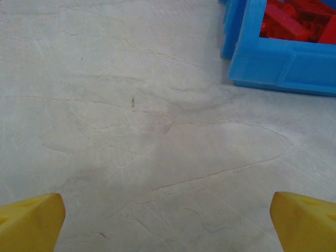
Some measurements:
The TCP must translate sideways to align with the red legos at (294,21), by 5.2 inches to the right.
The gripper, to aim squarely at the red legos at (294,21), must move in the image up.
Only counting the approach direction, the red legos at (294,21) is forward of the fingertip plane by 6.6 inches.
